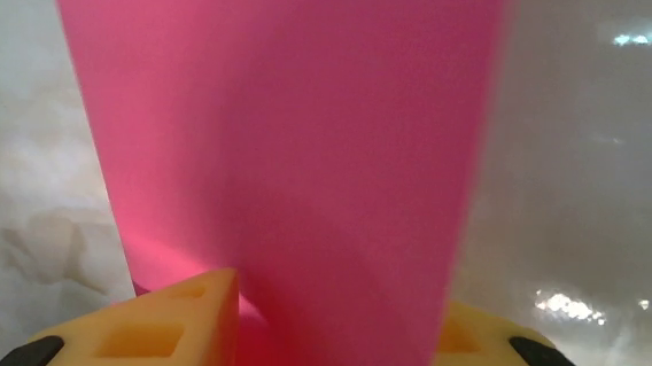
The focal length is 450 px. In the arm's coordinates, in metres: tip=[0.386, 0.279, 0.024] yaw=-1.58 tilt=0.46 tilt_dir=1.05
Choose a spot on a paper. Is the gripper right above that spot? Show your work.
Paper: pixel (280, 6)
Where the gripper would land: (310, 259)
Error right in the picture ≈ -0.006 m
Error up in the picture ≈ 0.057 m
Picture right, in the arm's axes = (cos(yaw), sin(yaw)) = (cos(-1.58), sin(-1.58)) = (-0.009, -1.000)
Picture up, in the arm's axes = (-sin(yaw), cos(yaw)) = (1.000, -0.009)
Move = error right × picture right + error up × picture up = -0.006 × (-0.009, -1.000) + 0.057 × (1.000, -0.009) = (0.057, 0.005) m
Target = tip + move = (0.386, 0.279) + (0.057, 0.005) = (0.443, 0.284) m
Distance to move = √(0.057² + 0.005²) = 0.057 m
Lined up (within 0.02 m)? 0.057 ≥ 0.02, so no
